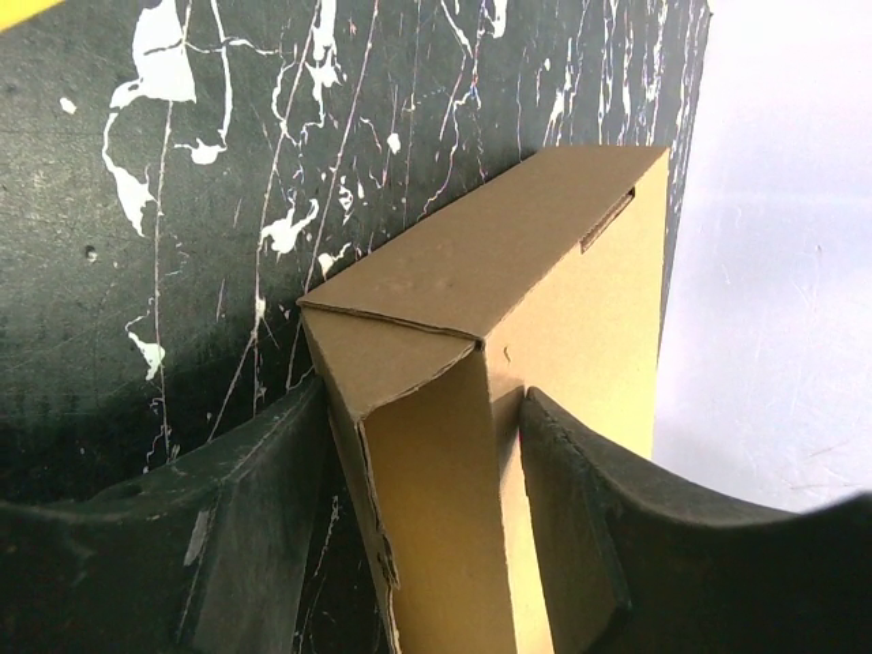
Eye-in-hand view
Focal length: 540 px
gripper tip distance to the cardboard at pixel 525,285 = 42 millimeters
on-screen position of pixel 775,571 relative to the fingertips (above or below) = below
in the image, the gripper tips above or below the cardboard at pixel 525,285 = below
